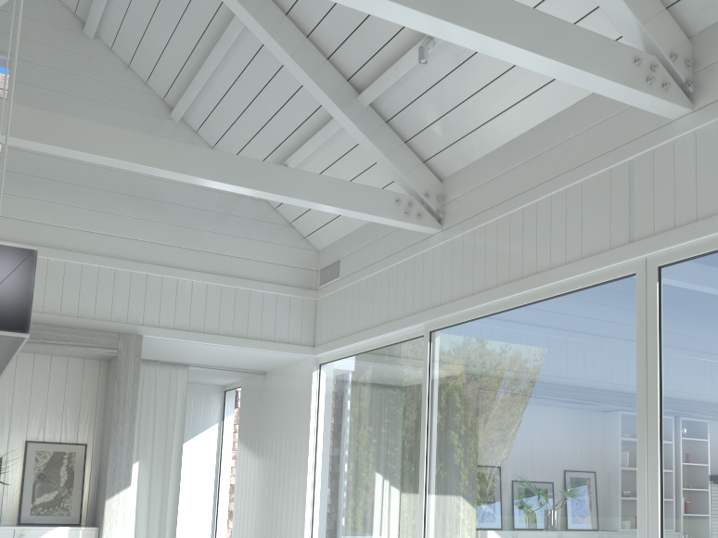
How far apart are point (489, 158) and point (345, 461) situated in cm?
301

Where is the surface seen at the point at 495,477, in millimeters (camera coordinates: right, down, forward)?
(869, 1319, 5056)

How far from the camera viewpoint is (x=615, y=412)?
4227 millimetres

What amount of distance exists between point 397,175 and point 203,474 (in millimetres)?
5778

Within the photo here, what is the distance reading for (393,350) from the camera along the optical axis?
665cm

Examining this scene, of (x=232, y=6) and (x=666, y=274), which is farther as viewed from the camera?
(x=232, y=6)

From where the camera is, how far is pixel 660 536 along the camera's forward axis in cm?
379

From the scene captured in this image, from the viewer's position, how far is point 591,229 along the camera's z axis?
4622 millimetres

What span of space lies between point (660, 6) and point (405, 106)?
2.10 metres

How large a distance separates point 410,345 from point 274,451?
281 centimetres

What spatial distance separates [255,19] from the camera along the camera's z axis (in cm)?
578

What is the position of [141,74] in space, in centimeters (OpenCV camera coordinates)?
(-195, -172, 772)

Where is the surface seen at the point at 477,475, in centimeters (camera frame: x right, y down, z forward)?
(78, 135, 524)

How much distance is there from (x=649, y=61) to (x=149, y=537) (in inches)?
259

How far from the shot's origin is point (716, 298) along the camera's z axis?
12.4ft

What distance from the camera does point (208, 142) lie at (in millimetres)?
7910

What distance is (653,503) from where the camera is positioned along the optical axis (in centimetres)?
386

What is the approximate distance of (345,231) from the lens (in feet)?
25.0

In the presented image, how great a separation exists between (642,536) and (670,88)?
7.22ft

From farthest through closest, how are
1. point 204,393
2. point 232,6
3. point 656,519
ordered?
1. point 204,393
2. point 232,6
3. point 656,519

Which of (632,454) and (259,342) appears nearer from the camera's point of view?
(632,454)

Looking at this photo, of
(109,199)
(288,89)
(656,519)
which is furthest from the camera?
(109,199)

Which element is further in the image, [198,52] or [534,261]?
[198,52]
